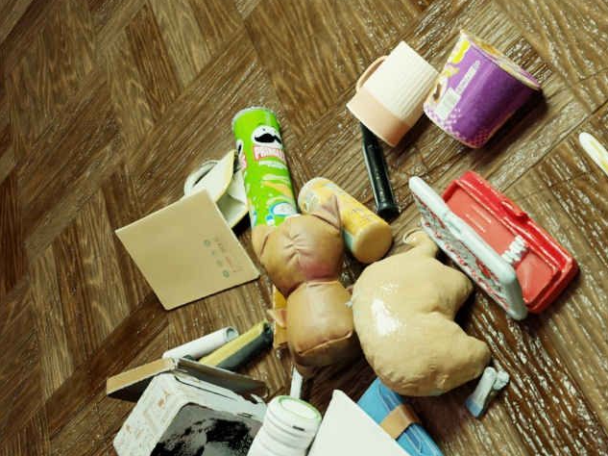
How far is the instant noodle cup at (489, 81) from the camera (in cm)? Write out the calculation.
Edges: (460, 31), (540, 89)
Actual size across the line of sight ≈ 11.4 cm
Apparent size = √((540 − 460)² + (89 − 31)²) = 99 px
Focal length ≈ 880 px
Depth = focal length × actual size ÷ apparent size = 880 × 11.4 ÷ 99 = 101.3 cm
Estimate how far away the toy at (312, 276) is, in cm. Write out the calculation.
Edges: (292, 216), (342, 361)
Actual size across the line of sight ≈ 18.3 cm
Apparent size = √((342 − 292)² + (361 − 216)²) = 153 px
Depth = focal length × actual size ÷ apparent size = 880 × 18.3 ÷ 153 = 105.3 cm
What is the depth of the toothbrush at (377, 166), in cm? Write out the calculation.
Edges: (364, 124), (389, 221)
Actual size across the line of sight ≈ 13.2 cm
Apparent size = √((389 − 364)² + (221 − 124)²) = 100 px
Depth = focal length × actual size ÷ apparent size = 880 × 13.2 ÷ 100 = 116.2 cm
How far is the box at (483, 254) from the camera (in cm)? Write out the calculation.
Edges: (415, 176), (550, 305)
Actual size across the line of sight ≈ 19.9 cm
Apparent size = √((550 − 415)² + (305 − 176)²) = 187 px
Depth = focal length × actual size ÷ apparent size = 880 × 19.9 ÷ 187 = 93.6 cm
